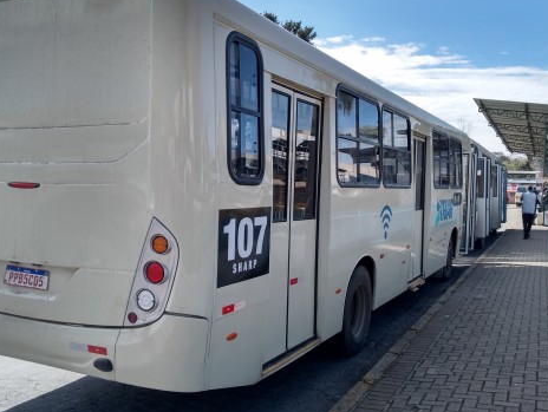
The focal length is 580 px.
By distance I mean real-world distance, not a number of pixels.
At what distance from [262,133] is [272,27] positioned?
91 cm

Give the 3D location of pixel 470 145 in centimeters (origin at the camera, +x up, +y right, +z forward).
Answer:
(146, 475, 1419)

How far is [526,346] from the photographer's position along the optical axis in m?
7.19

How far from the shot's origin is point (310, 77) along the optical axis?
5.22 m

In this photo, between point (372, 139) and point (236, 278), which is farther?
point (372, 139)

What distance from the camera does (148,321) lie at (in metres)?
3.71

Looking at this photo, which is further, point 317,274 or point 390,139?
point 390,139

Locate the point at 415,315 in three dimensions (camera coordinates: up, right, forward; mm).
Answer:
(-1687, 2168, 9027)

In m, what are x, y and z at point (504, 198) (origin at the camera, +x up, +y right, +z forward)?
(0.34, 10.94, 27.91)

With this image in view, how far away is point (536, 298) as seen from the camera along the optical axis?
407 inches

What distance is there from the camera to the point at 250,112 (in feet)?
14.1

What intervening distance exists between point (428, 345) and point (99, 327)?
461 cm

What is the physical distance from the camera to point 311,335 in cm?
552

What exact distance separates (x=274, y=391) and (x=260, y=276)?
175 centimetres

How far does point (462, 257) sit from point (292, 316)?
12.3m

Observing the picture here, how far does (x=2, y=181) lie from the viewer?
166 inches

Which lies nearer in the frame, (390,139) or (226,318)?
(226,318)

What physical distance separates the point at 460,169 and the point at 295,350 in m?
8.63

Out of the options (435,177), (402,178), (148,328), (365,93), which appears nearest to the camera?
(148,328)

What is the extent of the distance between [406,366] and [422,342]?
1034 millimetres

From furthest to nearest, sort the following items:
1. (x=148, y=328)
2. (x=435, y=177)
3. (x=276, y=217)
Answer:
(x=435, y=177)
(x=276, y=217)
(x=148, y=328)

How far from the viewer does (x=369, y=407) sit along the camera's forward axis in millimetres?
5178

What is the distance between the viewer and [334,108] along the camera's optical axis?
5698 millimetres
